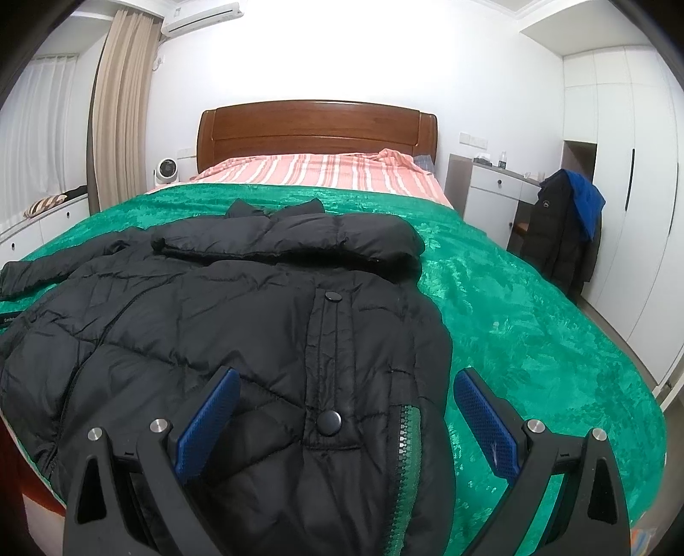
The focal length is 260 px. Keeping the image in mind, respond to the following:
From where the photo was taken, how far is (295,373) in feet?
0.481

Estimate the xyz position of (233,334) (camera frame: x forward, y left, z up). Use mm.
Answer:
(156, 73, -26)

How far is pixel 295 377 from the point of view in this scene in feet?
0.474

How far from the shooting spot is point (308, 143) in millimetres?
1661

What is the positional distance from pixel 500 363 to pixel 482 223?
5.598ft

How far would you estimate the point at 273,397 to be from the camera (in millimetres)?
130

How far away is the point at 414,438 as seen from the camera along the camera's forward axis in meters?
0.118

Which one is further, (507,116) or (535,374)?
(507,116)

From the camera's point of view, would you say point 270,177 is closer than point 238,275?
No

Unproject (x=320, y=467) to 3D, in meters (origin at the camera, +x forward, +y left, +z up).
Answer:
(0.112, 0.013, -0.088)

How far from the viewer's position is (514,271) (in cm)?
40.6

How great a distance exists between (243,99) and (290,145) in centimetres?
59.8

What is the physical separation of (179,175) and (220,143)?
1.824 ft

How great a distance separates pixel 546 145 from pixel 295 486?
8.486ft

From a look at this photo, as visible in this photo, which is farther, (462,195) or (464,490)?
(462,195)

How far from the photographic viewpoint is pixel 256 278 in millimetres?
227

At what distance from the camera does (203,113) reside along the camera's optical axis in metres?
1.471
